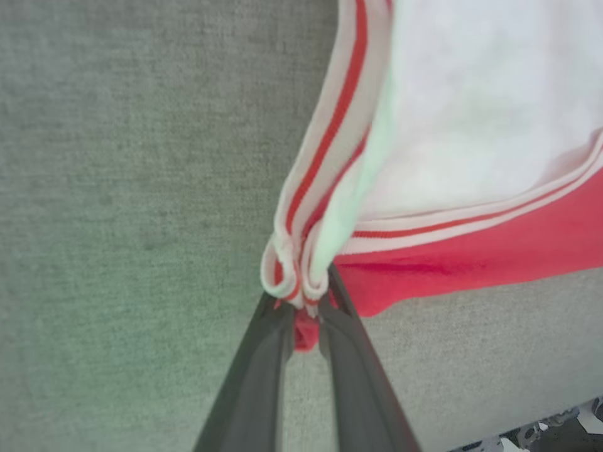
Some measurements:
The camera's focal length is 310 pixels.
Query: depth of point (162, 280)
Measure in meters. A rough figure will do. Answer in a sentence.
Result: Point (162, 280) appears at a camera distance of 0.10 m.
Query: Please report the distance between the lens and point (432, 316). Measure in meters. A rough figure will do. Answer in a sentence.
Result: Relative to the camera, point (432, 316) sits at a depth of 0.13 m.
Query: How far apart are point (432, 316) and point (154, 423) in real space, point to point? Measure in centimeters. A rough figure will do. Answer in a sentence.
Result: A straight line from point (432, 316) to point (154, 423) would be 12 cm long.
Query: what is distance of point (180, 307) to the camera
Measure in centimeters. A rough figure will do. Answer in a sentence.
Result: The distance from the camera to point (180, 307) is 11 cm.
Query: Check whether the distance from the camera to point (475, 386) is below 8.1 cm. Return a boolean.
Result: False
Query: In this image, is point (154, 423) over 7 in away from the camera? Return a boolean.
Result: False
